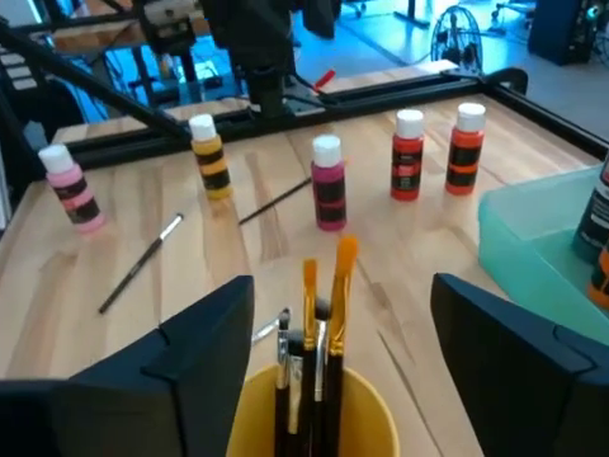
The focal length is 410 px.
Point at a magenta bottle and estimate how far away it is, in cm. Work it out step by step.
Position in the image: (64, 172)
Edge pixels: (48, 147), (96, 229)
Size in the image = sqrt((96 - 48)^2 + (229 - 147)^2) = 95 px
Physical size: about 10.2 cm
Depth = focal length * physical size / size in the image = 410 * 10.2 / 95 = 44.0 cm
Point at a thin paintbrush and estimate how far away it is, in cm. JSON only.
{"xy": [334, 430], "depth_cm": 18.7}
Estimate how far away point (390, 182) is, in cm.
50.9
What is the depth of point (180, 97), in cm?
269.5
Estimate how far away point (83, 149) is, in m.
0.616
